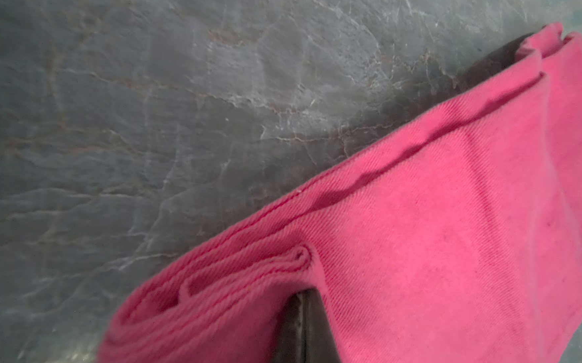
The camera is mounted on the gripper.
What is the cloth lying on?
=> A grey, veined surface
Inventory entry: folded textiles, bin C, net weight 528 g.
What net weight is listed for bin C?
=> The listed net weight for bin C is 528 g.
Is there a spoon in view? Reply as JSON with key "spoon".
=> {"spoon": false}
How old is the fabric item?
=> The photo can't show how old it is.
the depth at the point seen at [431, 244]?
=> 0.106 m, roughly.
